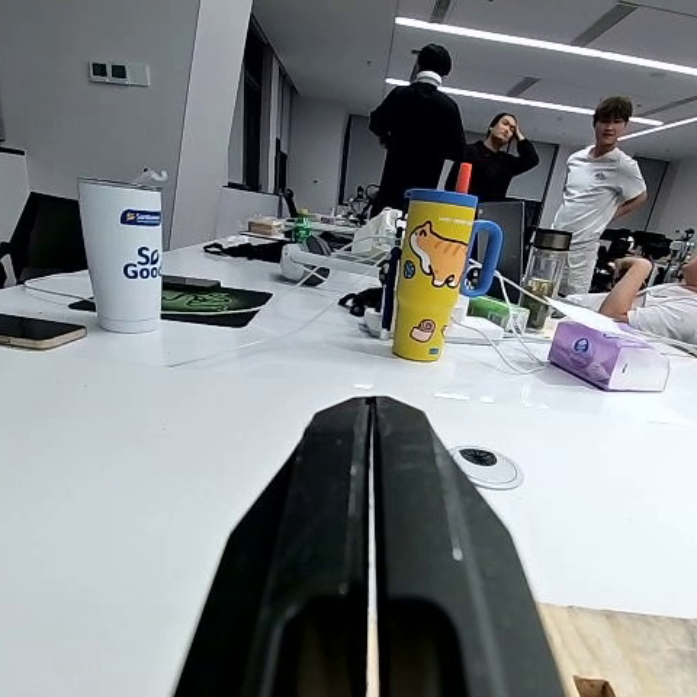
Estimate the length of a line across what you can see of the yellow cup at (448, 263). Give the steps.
Physical size ≈ 20.7 cm
Opposite edges: (437, 358), (458, 193)
Size in the image = √((458 - 437)² + (358 - 193)²) = 166 px
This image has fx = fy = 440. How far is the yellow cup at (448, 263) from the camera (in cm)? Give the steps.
Depth = focal length · physical size / size in the image = 440 · 20.7 / 166 = 54.9 cm
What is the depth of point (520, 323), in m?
0.782
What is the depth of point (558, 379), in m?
0.586
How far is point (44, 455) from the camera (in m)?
0.285
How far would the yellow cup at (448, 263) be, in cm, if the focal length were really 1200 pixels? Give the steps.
Depth = focal length · physical size / size in the image = 1200 · 20.7 / 166 = 149.6 cm
